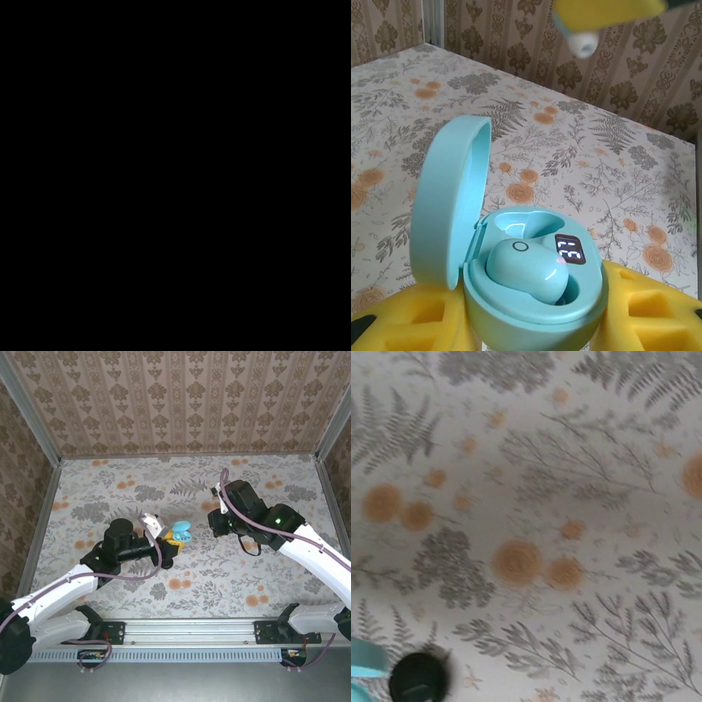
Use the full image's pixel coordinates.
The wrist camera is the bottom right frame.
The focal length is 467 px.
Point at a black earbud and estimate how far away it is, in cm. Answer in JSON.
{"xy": [418, 683], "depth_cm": 35.7}
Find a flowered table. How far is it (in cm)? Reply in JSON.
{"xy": [677, 536], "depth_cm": 36.7}
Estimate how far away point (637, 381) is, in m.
0.414
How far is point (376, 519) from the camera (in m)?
0.432
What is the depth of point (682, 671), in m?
0.338
